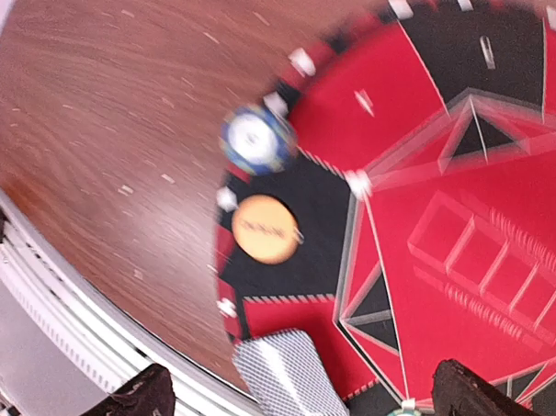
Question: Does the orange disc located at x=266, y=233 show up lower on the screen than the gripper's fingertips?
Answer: no

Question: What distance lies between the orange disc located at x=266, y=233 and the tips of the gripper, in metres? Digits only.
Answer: 0.155

